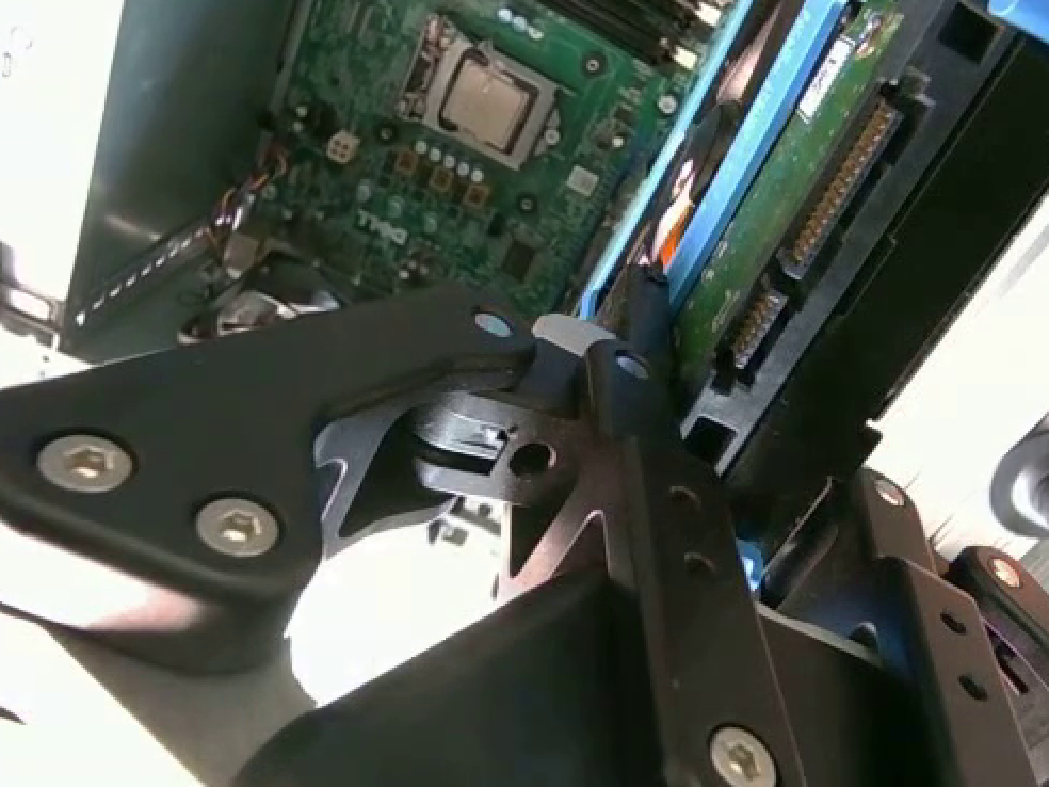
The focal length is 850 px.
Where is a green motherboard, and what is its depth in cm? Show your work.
Position in the image: (463, 129)
Edges: (293, 71), (605, 217)
Apparent span = √((605 - 293)² + (217 - 71)²) = 344 px
Actual span ≈ 16.2 cm
Depth = focal length × actual span / apparent span = 850 × 16.2 / 344 = 40.0 cm
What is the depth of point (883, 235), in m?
0.109
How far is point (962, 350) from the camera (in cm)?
47.9
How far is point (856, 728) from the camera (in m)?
0.083
